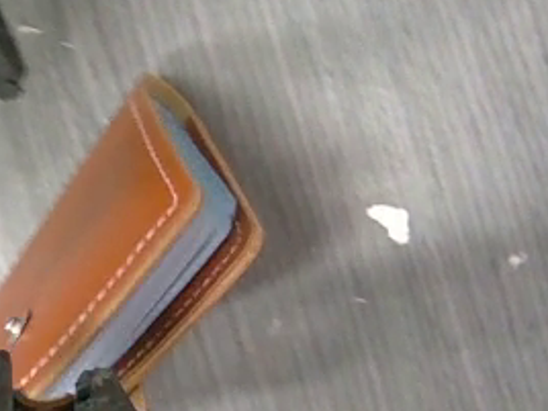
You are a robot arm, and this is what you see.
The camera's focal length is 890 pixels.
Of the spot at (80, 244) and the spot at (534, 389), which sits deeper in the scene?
The spot at (534, 389) is more distant.
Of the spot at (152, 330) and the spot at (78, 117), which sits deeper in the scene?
The spot at (78, 117) is more distant.
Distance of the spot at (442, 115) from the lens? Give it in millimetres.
I'd say 211mm.
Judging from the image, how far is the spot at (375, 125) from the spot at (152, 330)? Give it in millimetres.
They're about 79mm apart.
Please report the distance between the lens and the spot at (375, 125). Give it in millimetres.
It's 214mm away.
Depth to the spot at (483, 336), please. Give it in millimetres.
Approximately 211mm.
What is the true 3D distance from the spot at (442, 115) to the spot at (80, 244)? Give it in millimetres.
About 88mm, straight-line.
